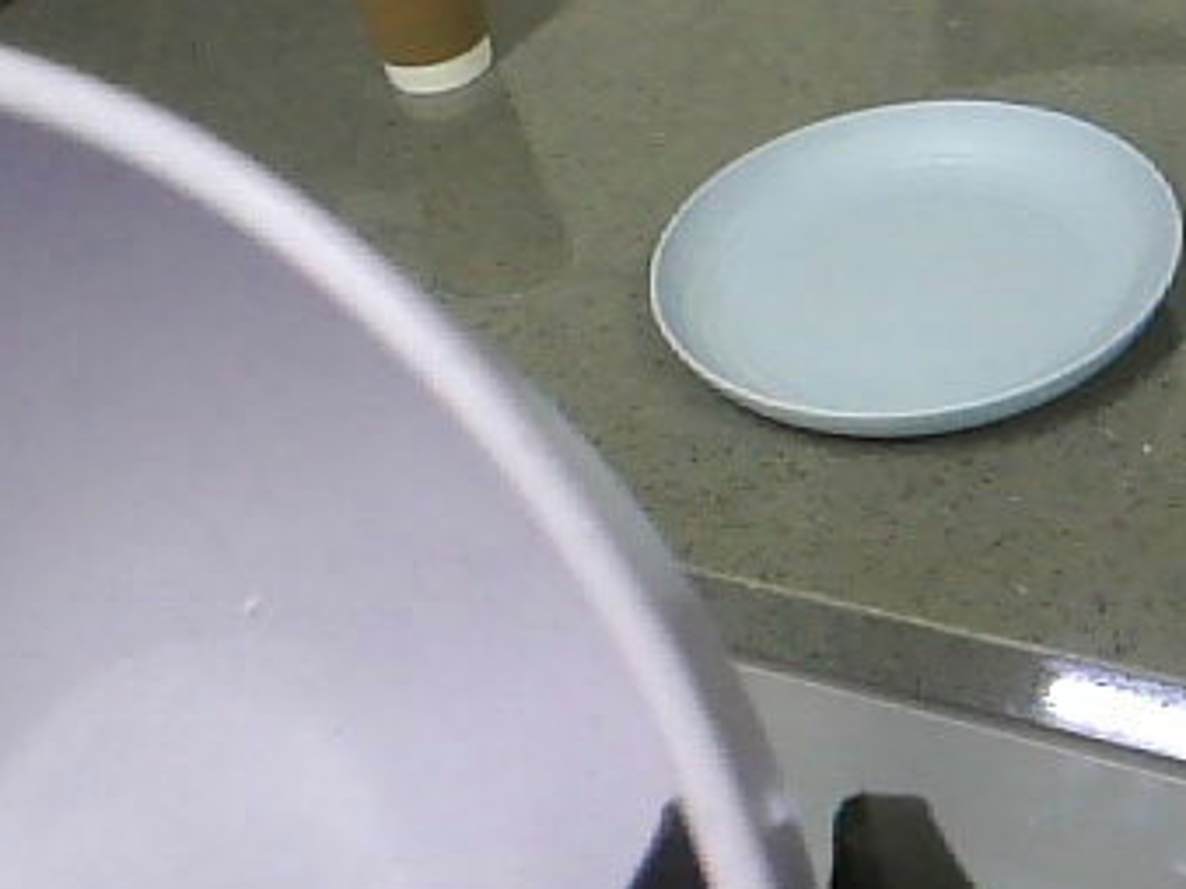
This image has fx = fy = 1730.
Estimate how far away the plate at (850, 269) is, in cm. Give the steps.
Actual size ≈ 22.0 cm
Edge pixels: (652, 269), (1173, 269)
Apparent size = 1173 - 652 = 521 px
Distance = focal length × actual size / apparent size = 1730 × 22.0 / 521 = 73.1 cm
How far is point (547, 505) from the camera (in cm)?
10.4
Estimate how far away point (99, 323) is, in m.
0.137
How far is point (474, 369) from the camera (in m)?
0.105
